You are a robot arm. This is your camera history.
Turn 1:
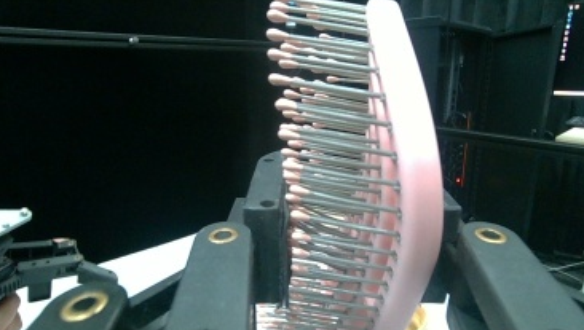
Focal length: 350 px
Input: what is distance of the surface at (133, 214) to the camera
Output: 116 cm.
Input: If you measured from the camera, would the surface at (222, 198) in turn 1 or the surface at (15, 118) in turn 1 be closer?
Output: The surface at (15, 118) in turn 1.
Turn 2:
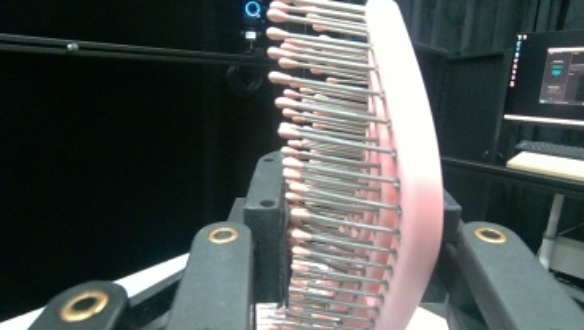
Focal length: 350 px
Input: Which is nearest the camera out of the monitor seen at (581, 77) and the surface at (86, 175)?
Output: The surface at (86, 175).
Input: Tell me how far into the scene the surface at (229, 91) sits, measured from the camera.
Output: 135 cm.
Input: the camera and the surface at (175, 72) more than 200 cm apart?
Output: No.
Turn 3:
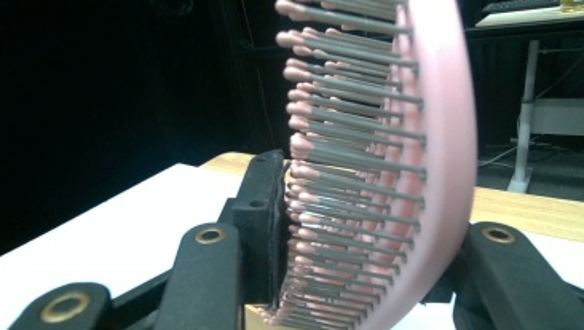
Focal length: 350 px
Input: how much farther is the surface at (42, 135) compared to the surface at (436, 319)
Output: 72 cm.
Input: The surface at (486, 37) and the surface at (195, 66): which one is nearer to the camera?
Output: The surface at (486, 37).
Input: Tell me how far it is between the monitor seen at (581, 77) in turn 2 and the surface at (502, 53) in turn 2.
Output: 28 cm.
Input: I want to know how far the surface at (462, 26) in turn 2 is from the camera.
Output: 179 cm.
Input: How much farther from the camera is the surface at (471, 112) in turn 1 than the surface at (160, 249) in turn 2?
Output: 42 cm.
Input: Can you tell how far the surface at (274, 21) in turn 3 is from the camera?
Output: 138 cm.
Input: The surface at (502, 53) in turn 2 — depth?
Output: 133 cm.
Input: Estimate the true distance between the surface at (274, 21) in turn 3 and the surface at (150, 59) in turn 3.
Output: 51 cm.
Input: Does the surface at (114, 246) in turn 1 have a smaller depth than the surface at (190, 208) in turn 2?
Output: Yes.
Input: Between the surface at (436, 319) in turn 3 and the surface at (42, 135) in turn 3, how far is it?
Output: 107 cm.
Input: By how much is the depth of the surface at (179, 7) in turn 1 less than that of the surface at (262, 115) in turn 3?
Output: 33 cm.
